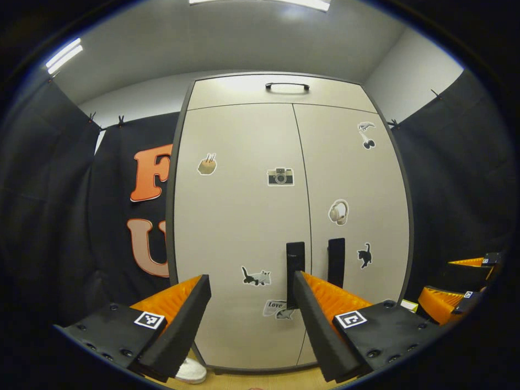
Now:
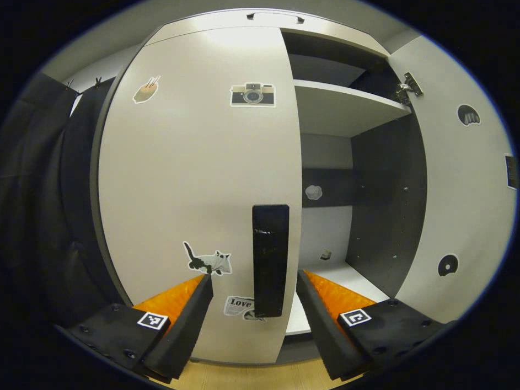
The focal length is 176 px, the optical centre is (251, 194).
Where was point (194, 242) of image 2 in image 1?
[248, 266]
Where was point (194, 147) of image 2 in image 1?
[248, 210]
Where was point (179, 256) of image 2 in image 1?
[237, 275]
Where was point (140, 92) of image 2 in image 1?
[202, 165]
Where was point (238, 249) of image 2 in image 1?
[276, 268]
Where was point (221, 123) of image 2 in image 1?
[264, 195]
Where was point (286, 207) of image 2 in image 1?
[303, 243]
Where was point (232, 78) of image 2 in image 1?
[266, 161]
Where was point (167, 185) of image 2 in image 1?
[231, 232]
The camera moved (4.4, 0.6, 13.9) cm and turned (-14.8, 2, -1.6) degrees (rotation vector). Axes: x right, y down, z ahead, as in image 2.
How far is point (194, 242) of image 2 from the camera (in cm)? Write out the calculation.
Same point in image 1: (248, 266)
Lens distortion: too large to triangulate
Estimated depth ~ 17.9 cm
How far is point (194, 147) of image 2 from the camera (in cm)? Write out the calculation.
Same point in image 1: (248, 210)
Lens distortion: too large to triangulate
Estimated depth ~ 17.0 cm
